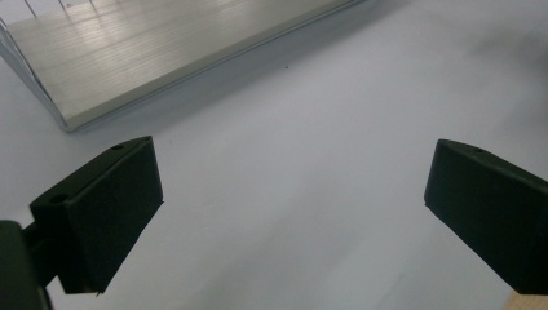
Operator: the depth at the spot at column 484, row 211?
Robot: Maybe 60 mm.
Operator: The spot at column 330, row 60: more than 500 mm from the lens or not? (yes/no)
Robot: No.
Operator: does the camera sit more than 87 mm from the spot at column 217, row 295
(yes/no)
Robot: Yes.
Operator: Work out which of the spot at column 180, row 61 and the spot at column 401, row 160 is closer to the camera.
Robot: Should be the spot at column 401, row 160.
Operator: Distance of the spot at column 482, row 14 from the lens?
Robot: 340 mm.
